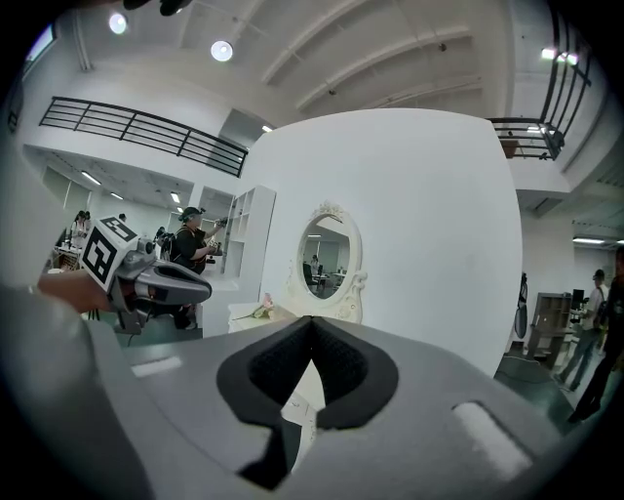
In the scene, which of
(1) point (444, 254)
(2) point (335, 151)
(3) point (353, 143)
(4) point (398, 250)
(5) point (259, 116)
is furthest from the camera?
(5) point (259, 116)

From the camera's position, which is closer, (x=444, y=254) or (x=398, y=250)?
(x=444, y=254)

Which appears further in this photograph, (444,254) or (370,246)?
(370,246)

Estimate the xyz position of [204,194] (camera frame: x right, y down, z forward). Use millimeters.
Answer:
(-2578, -1245, 2943)

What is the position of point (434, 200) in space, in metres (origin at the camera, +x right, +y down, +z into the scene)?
(0.563, -0.215, 0.553)

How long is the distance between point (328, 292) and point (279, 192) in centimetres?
120.6

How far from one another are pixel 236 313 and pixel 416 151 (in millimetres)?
1452

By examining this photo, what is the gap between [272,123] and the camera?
11.510 feet

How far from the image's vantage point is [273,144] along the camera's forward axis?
6.775 ft

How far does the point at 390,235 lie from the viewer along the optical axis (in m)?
0.69

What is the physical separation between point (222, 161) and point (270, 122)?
6.064 ft

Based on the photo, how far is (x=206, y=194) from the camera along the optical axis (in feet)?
9.83

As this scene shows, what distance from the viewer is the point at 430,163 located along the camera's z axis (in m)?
0.57

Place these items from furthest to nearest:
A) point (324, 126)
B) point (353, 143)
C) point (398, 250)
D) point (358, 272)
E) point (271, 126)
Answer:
point (271, 126) → point (324, 126) → point (353, 143) → point (358, 272) → point (398, 250)

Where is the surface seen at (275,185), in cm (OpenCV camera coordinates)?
(-45.2, -75.3, 168.5)

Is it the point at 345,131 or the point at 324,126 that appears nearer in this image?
the point at 345,131

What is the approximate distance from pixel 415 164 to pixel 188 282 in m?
0.97

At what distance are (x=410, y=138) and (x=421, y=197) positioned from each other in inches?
15.42

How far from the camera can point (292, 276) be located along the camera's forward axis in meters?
1.10

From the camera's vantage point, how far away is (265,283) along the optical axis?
1.48m

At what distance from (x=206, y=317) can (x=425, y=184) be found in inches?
75.27

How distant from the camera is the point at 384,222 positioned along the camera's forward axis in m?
0.72

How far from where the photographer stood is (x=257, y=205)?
147.4cm
